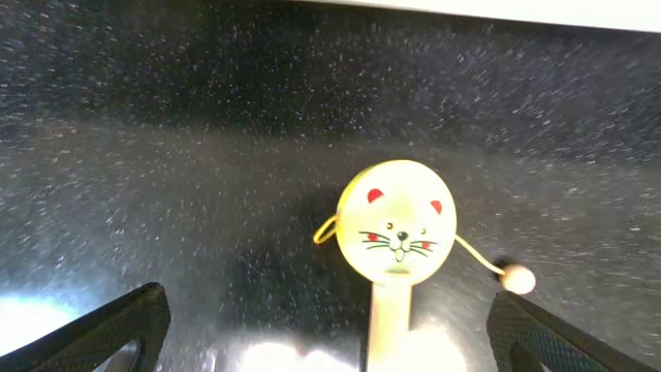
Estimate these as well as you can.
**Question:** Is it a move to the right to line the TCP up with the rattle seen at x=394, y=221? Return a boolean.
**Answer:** True

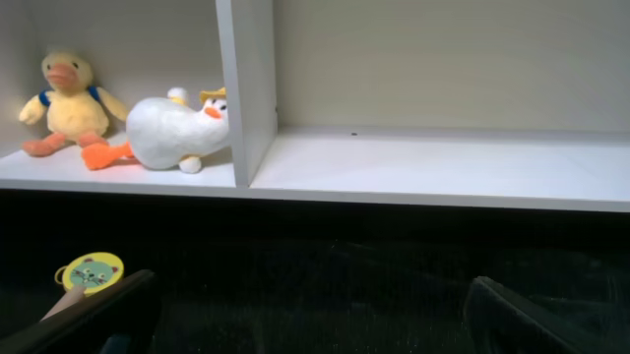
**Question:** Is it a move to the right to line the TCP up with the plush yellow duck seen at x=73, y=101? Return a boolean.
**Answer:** False

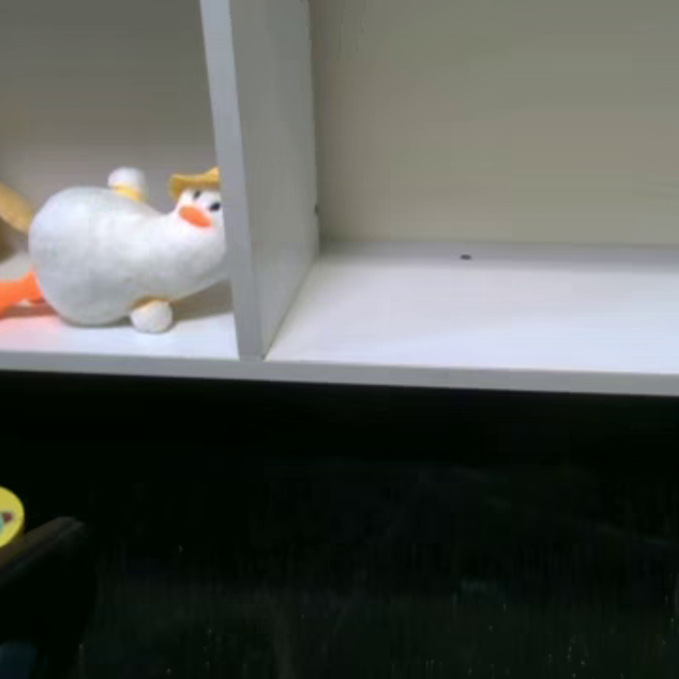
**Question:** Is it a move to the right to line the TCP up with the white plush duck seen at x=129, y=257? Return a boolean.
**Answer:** False

